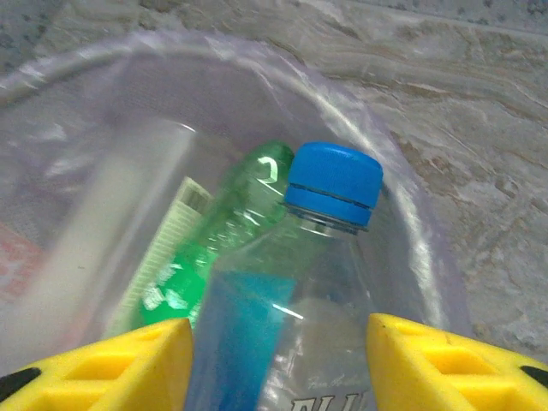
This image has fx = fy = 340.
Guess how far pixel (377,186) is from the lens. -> Roughly 11.1 cm
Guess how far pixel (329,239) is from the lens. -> Roughly 11.7 cm
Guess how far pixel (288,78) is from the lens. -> Roughly 14.0 cm
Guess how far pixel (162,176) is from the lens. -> Roughly 17.7 cm
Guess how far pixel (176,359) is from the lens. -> Roughly 8.2 cm
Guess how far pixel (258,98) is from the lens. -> Roughly 15.5 cm
